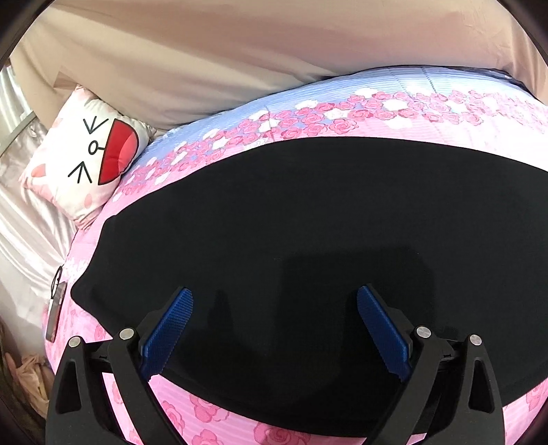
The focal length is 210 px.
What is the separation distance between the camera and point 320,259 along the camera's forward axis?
132 millimetres

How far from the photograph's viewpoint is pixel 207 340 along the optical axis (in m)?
0.124

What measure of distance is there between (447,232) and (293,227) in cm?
10.9

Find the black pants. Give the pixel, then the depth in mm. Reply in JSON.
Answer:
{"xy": [308, 222], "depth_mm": 150}

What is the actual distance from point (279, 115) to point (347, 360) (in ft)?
1.084

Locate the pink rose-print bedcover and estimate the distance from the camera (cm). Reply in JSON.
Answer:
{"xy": [394, 112], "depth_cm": 22.0}

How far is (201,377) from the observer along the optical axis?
0.355 ft

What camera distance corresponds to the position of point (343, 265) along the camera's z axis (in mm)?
124

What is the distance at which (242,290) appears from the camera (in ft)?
0.453

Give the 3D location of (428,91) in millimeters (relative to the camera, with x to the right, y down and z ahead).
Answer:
(243, -211, 224)

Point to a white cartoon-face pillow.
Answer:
[84,167]

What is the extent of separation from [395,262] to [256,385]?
0.359 feet

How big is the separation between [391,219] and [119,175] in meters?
0.636

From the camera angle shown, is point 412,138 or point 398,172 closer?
point 398,172

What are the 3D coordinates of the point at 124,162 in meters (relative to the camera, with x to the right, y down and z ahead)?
(-0.418, -0.172, 0.476)

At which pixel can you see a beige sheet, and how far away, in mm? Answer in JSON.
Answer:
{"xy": [239, 50], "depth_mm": 283}

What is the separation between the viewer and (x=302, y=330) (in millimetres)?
110

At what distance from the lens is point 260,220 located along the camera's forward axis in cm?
16.7

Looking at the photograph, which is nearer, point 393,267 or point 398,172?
point 393,267

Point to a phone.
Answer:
(54, 310)

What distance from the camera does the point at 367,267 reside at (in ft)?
0.384

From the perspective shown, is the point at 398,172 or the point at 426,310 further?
the point at 398,172
